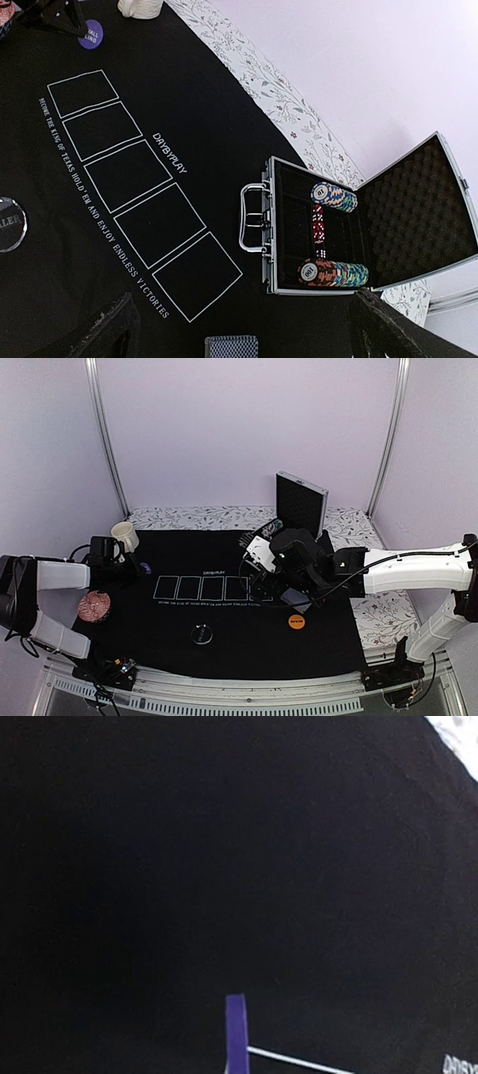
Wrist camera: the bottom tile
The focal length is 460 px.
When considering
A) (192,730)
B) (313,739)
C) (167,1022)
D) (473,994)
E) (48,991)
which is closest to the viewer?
(48,991)

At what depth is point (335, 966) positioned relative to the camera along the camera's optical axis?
0.196 m

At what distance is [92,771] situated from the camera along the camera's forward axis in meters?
0.146

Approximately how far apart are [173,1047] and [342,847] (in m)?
0.123

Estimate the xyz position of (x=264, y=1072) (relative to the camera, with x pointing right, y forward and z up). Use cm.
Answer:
(1.0, 16.4, -6.7)

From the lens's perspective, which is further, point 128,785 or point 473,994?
point 473,994

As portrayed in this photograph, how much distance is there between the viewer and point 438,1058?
0.235 metres

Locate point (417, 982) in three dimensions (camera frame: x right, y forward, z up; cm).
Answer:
(9.6, 23.2, -4.6)

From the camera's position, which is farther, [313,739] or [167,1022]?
[313,739]

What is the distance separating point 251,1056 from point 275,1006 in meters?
0.022

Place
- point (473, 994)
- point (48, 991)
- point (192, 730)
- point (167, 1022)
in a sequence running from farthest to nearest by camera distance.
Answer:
1. point (473, 994)
2. point (192, 730)
3. point (167, 1022)
4. point (48, 991)

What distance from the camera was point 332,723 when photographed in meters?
0.229

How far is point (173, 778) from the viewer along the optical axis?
0.164 metres

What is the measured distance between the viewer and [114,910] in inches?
5.61

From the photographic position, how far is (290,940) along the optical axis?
0.183 meters

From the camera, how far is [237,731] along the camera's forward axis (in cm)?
18.8

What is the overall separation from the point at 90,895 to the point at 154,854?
0.090ft

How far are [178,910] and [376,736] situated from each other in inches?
6.73

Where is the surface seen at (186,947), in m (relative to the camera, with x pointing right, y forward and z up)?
(-0.018, 0.155, -0.018)

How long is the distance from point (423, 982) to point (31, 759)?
0.217 meters

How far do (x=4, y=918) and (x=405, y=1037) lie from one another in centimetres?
19.5

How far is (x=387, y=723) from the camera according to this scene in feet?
0.864
